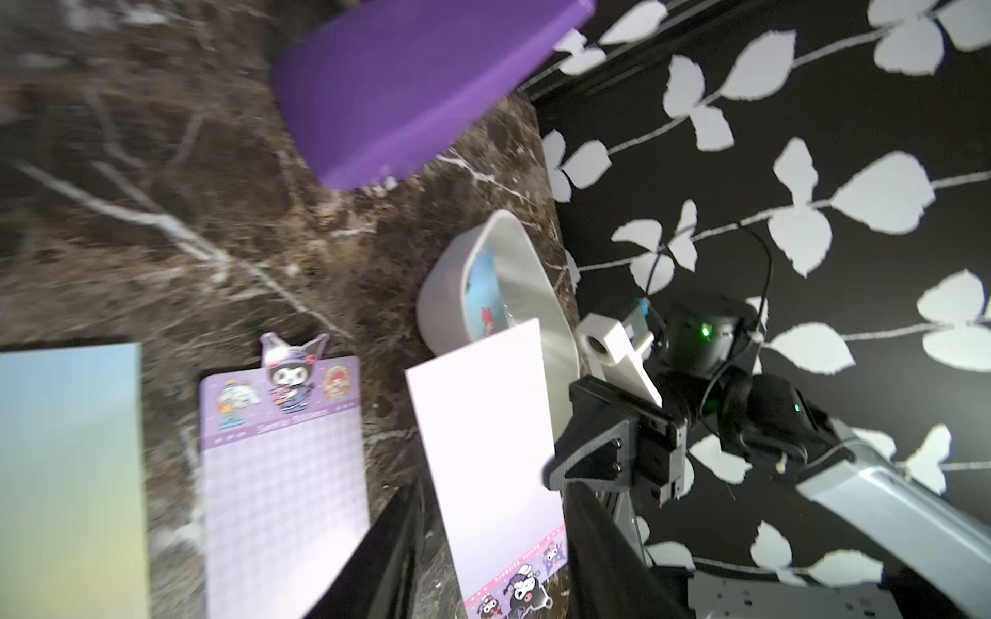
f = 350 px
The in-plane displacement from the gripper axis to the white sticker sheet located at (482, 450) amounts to 0.3 cm left and 9.8 cm down.
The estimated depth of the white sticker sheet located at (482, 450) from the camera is 22.9 cm.
